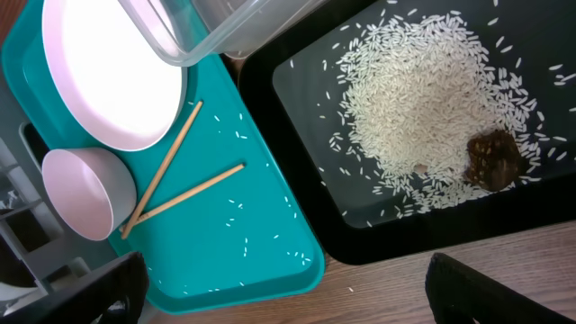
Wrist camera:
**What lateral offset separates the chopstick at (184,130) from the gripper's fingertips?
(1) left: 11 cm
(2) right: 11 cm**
(1)

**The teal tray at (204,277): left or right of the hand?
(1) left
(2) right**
(1)

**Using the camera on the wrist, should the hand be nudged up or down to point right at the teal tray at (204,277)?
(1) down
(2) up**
(1)

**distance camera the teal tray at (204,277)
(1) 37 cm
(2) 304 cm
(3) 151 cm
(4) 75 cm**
(1)

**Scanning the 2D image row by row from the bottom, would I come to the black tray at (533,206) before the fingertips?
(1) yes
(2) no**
(2)

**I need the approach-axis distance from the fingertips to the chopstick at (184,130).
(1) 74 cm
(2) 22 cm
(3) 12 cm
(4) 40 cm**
(2)

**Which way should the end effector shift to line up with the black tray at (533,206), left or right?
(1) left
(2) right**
(2)

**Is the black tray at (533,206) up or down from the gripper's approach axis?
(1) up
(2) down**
(2)

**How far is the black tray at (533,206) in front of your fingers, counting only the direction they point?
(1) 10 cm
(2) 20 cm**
(1)

